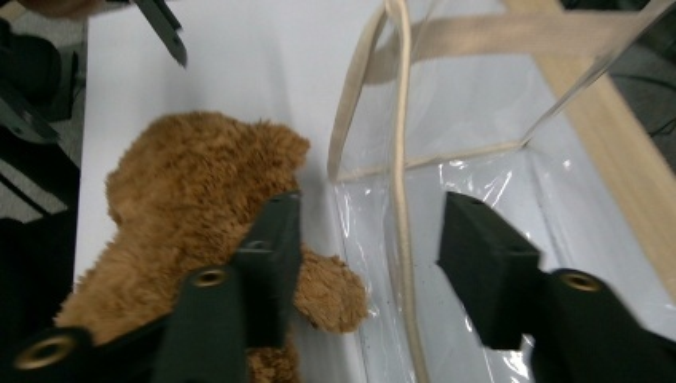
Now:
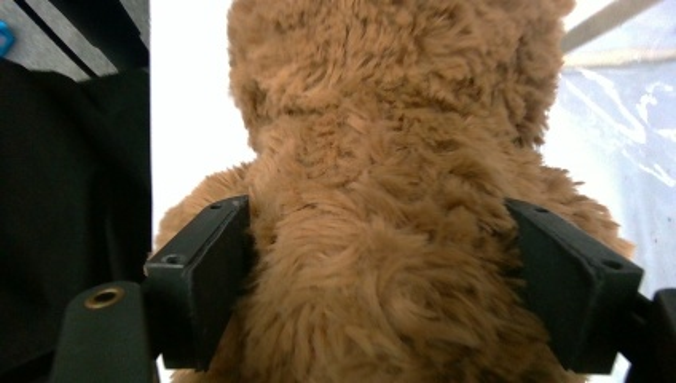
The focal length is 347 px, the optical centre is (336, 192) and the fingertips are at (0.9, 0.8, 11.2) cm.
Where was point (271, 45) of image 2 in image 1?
[120, 191]
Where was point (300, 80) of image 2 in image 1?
[131, 206]
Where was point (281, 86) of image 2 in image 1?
[124, 210]
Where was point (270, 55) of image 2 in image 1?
[119, 196]
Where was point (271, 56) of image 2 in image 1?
[120, 197]
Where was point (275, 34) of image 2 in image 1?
[121, 186]
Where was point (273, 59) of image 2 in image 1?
[120, 198]
